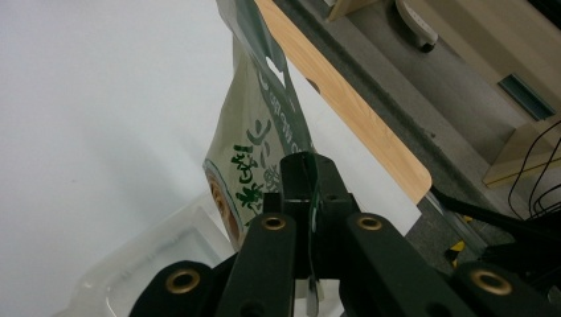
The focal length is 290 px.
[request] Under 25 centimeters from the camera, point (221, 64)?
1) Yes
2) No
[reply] 2
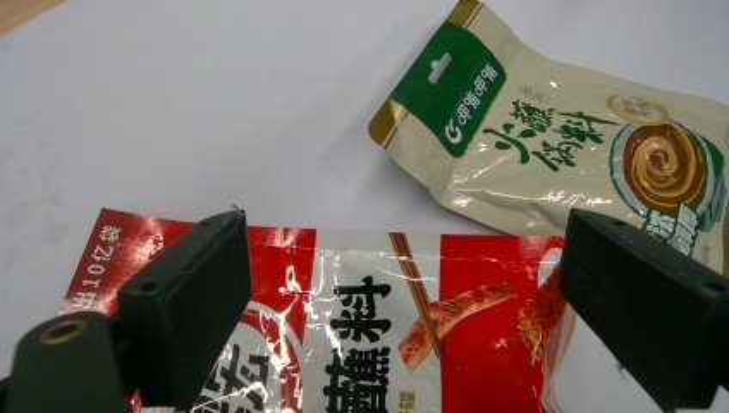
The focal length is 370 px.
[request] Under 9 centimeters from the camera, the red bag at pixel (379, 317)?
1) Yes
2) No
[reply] 2
